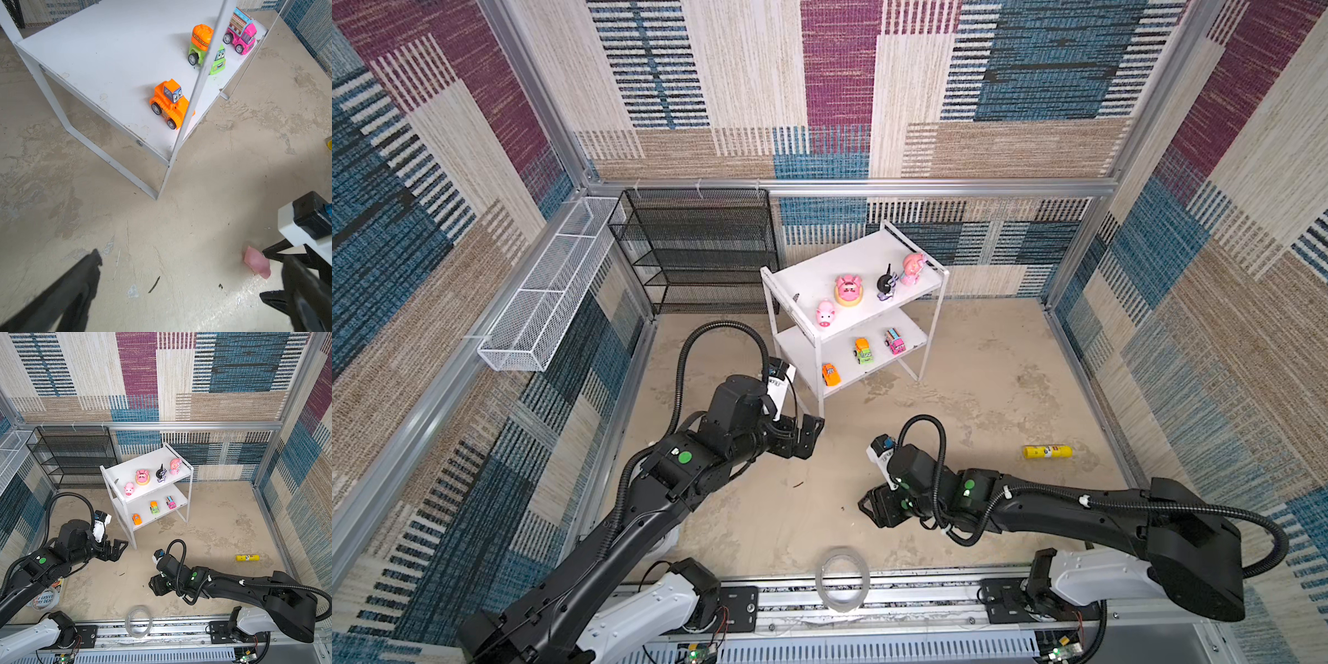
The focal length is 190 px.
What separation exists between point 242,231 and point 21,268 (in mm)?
339

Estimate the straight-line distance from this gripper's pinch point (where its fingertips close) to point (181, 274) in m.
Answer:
0.23

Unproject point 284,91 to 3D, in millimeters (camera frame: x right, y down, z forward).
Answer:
(335, -197, 477)

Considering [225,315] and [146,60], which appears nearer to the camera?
[146,60]

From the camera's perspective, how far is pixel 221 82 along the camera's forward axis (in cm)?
23.2

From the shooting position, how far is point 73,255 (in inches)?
11.73

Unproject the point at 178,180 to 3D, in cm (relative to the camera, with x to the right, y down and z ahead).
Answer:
(2.5, 2.4, 35.4)

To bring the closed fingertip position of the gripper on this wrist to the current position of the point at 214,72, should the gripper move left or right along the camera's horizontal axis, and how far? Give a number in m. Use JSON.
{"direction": "right", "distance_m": 0.049}

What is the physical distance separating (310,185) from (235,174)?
184 mm

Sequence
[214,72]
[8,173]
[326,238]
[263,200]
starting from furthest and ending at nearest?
1. [263,200]
2. [8,173]
3. [214,72]
4. [326,238]

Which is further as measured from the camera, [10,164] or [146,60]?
[10,164]

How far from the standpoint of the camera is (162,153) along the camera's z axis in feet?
0.62

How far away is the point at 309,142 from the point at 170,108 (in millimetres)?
434

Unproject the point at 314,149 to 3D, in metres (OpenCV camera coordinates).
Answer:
(0.375, -0.038, 0.419)

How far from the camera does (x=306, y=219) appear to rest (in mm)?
158

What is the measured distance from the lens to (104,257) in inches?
11.83

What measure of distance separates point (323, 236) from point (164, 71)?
9.34 inches

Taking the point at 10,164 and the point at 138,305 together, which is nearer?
the point at 138,305

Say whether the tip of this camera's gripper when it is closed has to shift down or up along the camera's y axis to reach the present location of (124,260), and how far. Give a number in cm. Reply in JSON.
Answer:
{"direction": "down", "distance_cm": 8.7}

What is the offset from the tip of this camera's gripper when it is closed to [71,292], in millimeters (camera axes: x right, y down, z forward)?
(-49, -1, -13)

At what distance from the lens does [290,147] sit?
16.22 inches

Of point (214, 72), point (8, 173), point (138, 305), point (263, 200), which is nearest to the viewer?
point (214, 72)

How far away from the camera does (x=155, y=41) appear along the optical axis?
0.792ft

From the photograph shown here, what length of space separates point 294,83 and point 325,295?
60.8 cm

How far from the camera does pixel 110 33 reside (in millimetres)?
236

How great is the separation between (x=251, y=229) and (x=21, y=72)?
1.713 feet

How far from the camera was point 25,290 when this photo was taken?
0.918 ft
